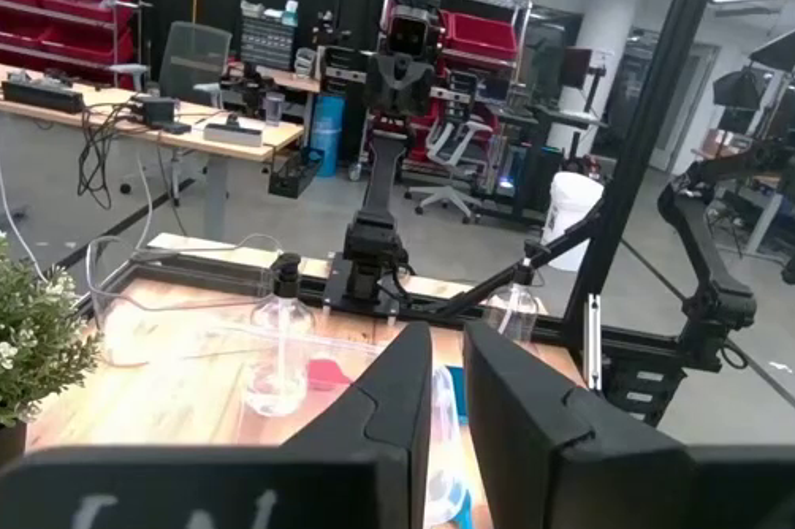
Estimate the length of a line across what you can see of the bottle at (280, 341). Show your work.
Physical size ~ 19.1 cm
Opposite edges: (272, 415), (290, 254)
Apparent size = sqrt((290 - 272)**2 + (415 - 254)**2) = 162 px
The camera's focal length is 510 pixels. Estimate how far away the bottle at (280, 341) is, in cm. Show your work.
Distance from the camera = focal length * physical size / apparent size = 510 * 19.1 / 162 = 60.1 cm
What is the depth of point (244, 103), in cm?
249.1
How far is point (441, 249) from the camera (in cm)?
348.5
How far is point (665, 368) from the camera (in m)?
0.88
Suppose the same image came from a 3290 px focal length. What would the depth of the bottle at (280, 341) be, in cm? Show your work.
Distance from the camera = focal length * physical size / apparent size = 3290 * 19.1 / 162 = 387.9 cm
